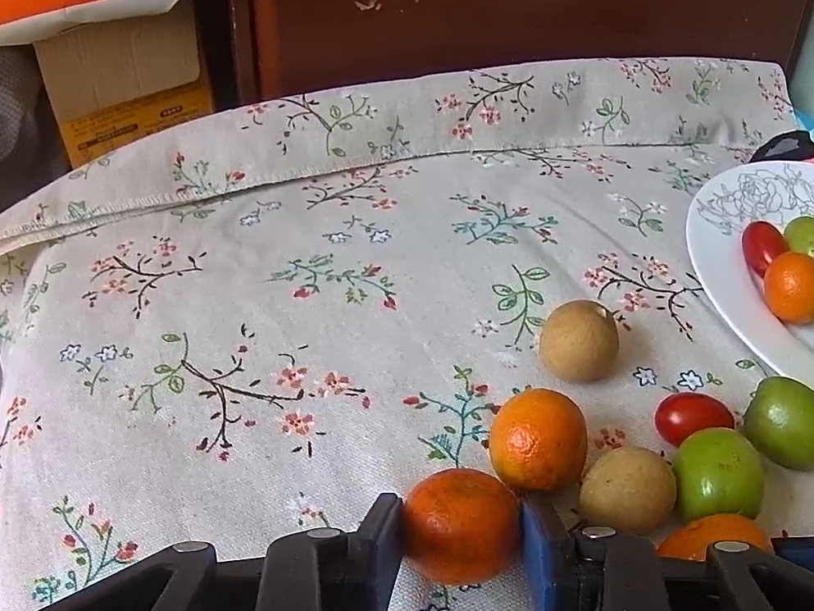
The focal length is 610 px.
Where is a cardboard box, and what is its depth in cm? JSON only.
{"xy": [129, 80], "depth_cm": 36.3}
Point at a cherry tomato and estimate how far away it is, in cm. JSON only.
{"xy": [693, 419], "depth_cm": 18.4}
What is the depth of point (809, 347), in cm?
22.6
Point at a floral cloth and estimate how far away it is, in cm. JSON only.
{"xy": [269, 325], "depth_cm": 22.1}
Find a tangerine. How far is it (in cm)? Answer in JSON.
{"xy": [462, 522], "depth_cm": 14.2}
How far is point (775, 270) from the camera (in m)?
0.228
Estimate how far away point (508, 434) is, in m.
0.166
